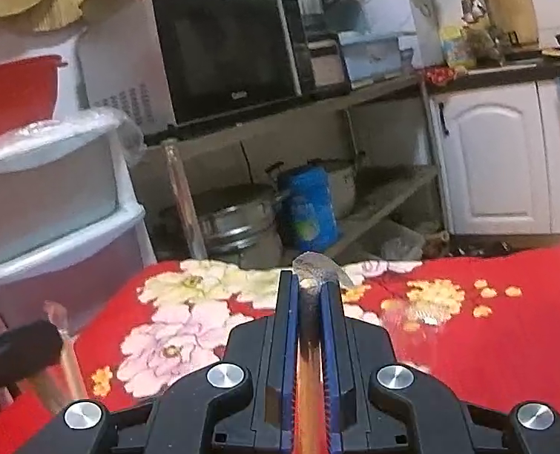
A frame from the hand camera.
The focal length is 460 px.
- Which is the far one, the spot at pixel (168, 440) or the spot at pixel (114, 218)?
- Farther: the spot at pixel (114, 218)
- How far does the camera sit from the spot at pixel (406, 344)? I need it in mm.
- 409 millimetres or so.
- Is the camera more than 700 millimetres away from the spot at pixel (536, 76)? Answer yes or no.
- yes
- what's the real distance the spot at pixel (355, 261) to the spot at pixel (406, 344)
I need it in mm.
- roughly 908 millimetres
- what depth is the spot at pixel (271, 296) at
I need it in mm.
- It's roughly 544 millimetres from the lens.
